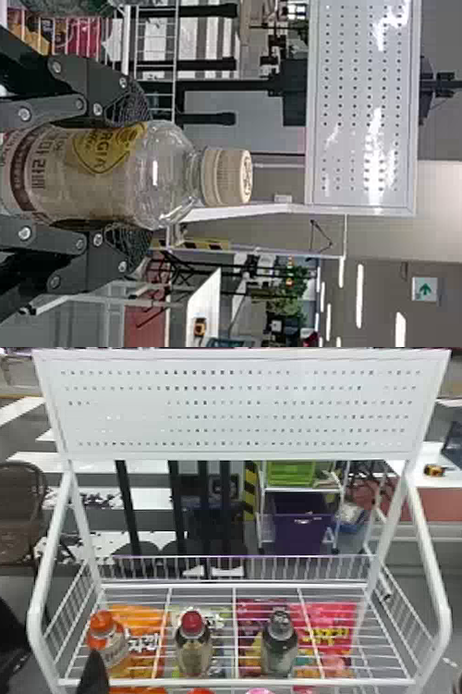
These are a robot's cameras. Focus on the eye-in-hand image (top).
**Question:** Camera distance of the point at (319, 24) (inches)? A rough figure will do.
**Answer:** Roughly 21 in from the viewpoint.

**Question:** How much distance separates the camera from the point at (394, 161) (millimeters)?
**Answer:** Close to 514 mm.

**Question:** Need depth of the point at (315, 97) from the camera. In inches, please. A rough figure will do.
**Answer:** Somewhere near 21 in.

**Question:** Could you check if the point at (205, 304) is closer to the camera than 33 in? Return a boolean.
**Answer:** false

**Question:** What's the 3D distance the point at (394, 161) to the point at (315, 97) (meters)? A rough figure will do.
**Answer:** It comes to 0.18 m.

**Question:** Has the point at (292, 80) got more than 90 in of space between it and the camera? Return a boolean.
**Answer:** false

